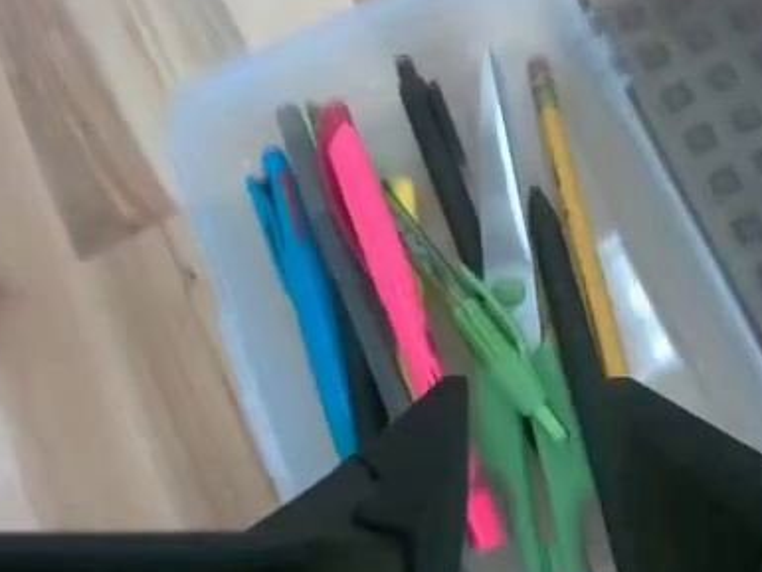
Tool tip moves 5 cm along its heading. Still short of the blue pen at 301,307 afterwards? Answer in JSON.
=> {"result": true}
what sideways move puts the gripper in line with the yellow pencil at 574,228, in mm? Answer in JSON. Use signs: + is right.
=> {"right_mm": 20}
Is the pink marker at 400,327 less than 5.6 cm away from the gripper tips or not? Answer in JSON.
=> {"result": false}
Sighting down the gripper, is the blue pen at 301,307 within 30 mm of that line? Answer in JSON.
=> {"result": false}
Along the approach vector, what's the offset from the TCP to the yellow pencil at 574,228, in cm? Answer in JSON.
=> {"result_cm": 10.0}
